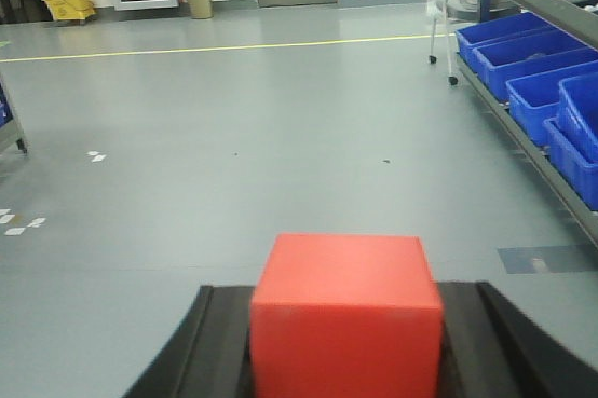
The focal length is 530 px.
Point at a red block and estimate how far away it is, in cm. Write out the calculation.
Position in the image: (347, 316)
Opposite edges: (250, 342), (439, 342)
Apparent span = 439 - 250 = 189 px
Physical span ≈ 3.3 cm
Distance = focal length · physical span / apparent span = 530 · 3.3 / 189 = 9.3 cm
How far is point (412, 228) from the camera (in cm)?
187.8
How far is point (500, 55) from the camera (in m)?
2.52
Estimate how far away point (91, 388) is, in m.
1.36
